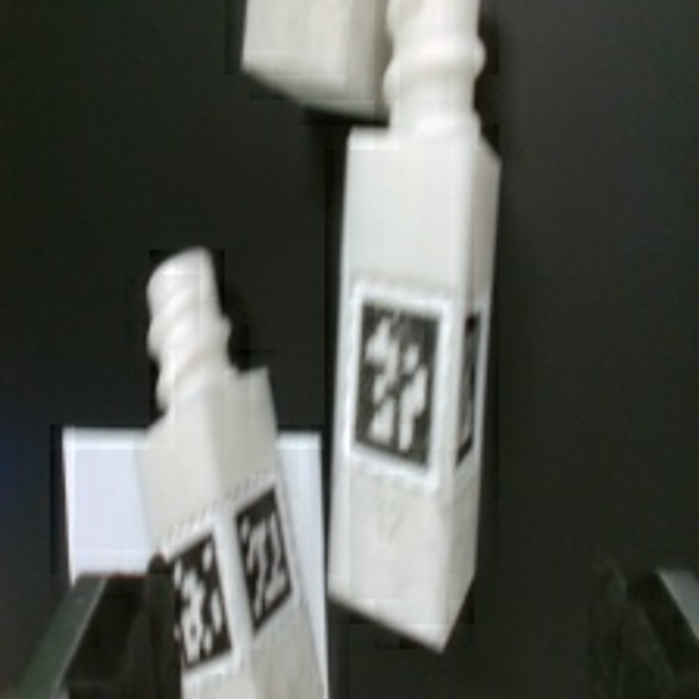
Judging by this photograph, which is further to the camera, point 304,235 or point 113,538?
point 113,538

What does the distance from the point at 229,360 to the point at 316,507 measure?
4.4 cm

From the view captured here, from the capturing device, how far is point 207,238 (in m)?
0.177

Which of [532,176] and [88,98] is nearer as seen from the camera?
[532,176]

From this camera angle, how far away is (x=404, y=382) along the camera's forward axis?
4.49 inches

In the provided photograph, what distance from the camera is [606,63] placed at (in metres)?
0.120

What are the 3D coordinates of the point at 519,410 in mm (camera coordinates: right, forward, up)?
(44, 131, -10)

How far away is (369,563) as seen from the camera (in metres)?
0.118

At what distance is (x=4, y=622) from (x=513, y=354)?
25.6 cm

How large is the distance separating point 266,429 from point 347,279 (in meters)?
0.055

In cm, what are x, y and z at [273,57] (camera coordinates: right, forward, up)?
(-2.1, 12.6, 4.1)

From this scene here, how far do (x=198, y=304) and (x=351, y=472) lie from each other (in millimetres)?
62

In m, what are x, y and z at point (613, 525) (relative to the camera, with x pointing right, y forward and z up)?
(0.064, 0.122, -0.025)

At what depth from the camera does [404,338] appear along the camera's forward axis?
0.114 metres

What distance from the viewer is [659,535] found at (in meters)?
0.118

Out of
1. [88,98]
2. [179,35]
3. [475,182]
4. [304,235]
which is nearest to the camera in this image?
[475,182]

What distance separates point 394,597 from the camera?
116mm

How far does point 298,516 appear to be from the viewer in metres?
0.162

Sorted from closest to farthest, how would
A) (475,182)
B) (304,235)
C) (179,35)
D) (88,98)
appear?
(475,182) < (304,235) < (179,35) < (88,98)

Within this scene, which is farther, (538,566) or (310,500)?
(310,500)

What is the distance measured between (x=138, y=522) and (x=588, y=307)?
16.8 cm

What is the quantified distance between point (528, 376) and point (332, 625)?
3.00 inches

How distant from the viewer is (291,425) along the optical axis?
6.44 inches
